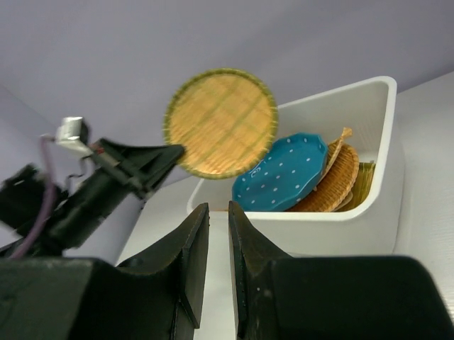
the held plate at <221, 122> measured width: 14.9 centimeters
the bin at <333, 229>–the teal plate at <280, 173> distance: 16.8 centimeters
